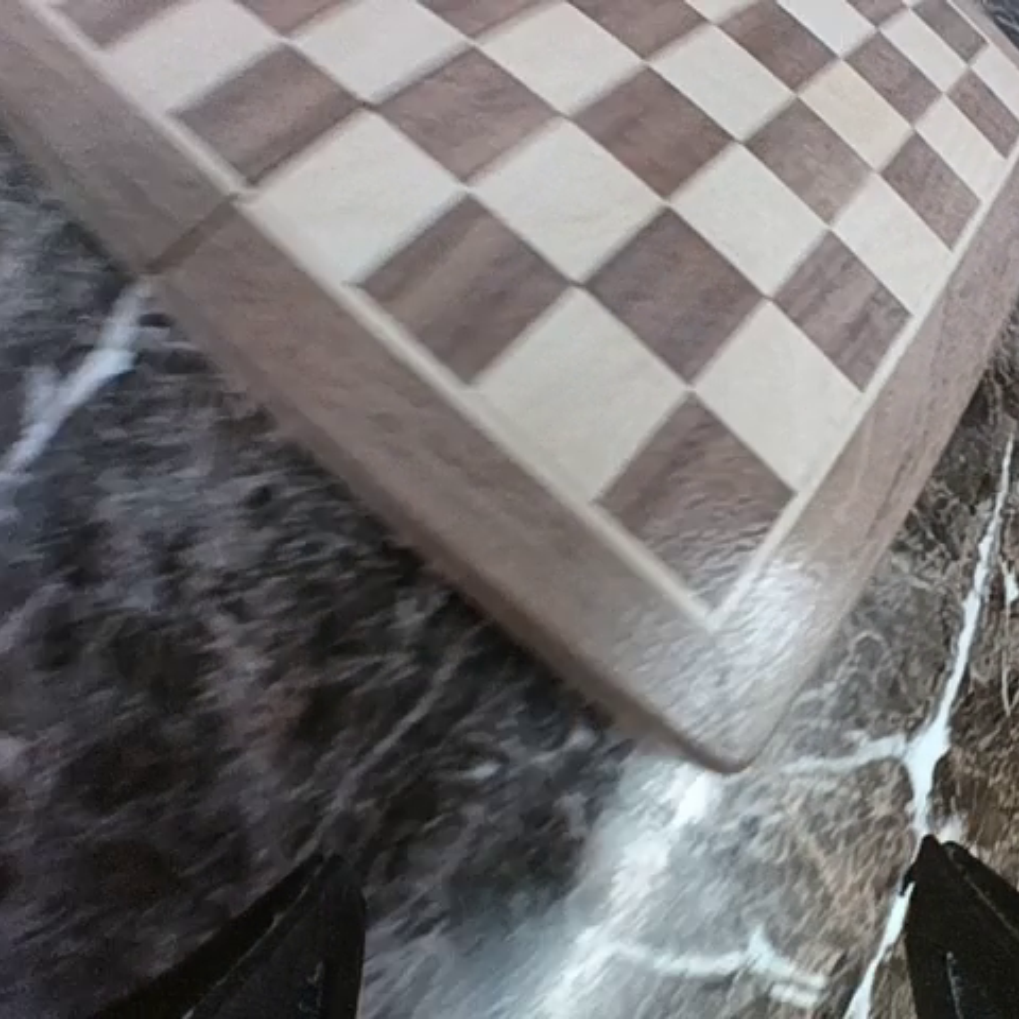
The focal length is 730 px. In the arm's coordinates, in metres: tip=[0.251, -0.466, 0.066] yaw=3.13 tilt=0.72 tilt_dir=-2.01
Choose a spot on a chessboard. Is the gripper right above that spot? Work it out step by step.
Chessboard: at (629, 291)
Going straight down, the gripper lands at: (547, 829)
Gap right in the picture ≈ 0.009 m
Gap up in the picture ≈ 0.105 m
Picture right, in the arm's axes = (cos(yaw), sin(yaw)) = (cos(3.13), sin(3.13)) = (-1.000, 0.012)
Picture up, in the arm's axes = (-sin(yaw), cos(yaw)) = (-0.012, -1.000)
Move = gap right × picture right + gap up × picture up = 0.009 × (-1.000, 0.012) + 0.105 × (-0.012, -1.000) = (-0.010, -0.105) m
Goal = tip + move = (0.251, -0.466) + (-0.010, -0.105) = (0.241, -0.571) m
Length of the move = √((-0.010)² + (-0.105)²) = 0.105 m
Lined up (within 0.02 m)? 0.105 ≥ 0.02, so no
